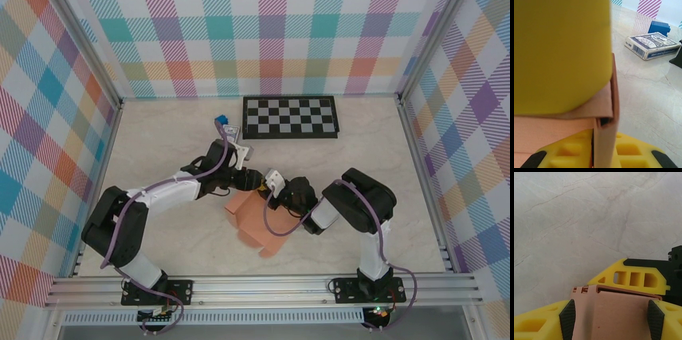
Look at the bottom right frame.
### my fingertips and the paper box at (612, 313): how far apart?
The fingertips are 0.004 meters from the paper box at (612, 313).

